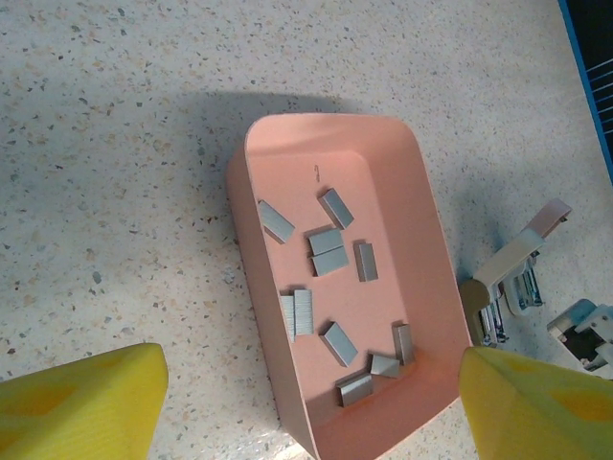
The axial distance from the jaws to the pink tray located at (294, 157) is 0.170 m.
The gripper is lined up with the pink tray once it moves 0.012 m left and 0.004 m up.
